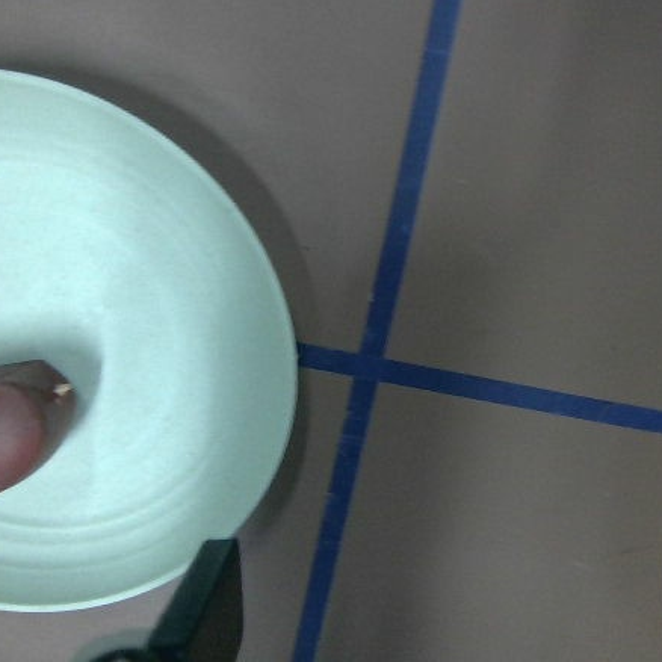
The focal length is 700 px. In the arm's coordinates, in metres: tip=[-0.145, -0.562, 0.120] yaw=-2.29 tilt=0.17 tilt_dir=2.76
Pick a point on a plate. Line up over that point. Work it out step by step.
Plate: pixel (74, 242)
Going straight down, the gripper lands at: (409, 366)
Error right in the image ≈ -0.122 m
Error up in the image ≈ 0.054 m
Image right, in the arm's axes = (cos(yaw), sin(yaw)) = (cos(-2.29), sin(-2.29)) = (-0.659, -0.752)
Image up, in the arm's axes = (-sin(yaw), cos(yaw)) = (0.752, -0.659)
Move = error right · image right + error up · image up = -0.122 · (-0.659, -0.752) + 0.054 · (0.752, -0.659) = (0.121, 0.056) m
Target = tip + move = (-0.145, -0.562) + (0.121, 0.056) = (-0.024, -0.506) m
Distance to move = √(0.121² + 0.056²) = 0.133 m
Lined up already (within 0.02 m)? 0.133 ≥ 0.02, so no
